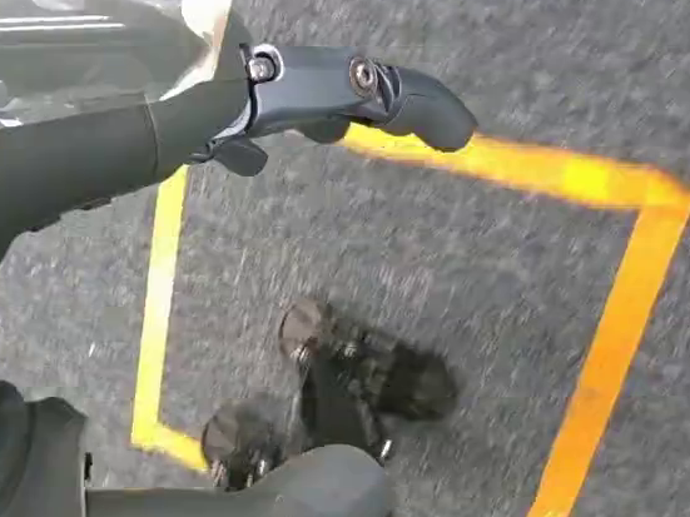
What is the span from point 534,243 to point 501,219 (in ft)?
0.128

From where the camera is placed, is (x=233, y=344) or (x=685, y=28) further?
(x=233, y=344)

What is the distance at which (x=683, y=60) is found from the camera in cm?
45.3

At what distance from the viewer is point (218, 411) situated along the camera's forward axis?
694mm

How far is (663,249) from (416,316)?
0.800 ft

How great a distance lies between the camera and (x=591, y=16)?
1.527 feet

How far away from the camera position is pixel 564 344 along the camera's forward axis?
540 millimetres

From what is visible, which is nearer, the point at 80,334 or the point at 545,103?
the point at 545,103

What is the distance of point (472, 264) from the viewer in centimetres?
54.9

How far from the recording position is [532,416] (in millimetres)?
568

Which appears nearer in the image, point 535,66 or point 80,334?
point 535,66

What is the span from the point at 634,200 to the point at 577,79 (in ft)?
0.399

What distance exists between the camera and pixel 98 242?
68.9 cm

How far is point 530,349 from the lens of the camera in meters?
0.552

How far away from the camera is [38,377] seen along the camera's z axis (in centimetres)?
78.1

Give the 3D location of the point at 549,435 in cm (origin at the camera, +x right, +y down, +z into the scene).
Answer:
(21.8, 18.9, 56.7)

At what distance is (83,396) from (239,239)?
0.363 meters

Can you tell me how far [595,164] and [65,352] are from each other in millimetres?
713

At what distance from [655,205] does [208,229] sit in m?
0.468

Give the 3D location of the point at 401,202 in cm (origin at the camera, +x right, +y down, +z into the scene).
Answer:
(5.8, -5.8, 55.7)

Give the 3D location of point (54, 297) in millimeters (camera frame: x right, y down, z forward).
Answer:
(-402, 54, 736)
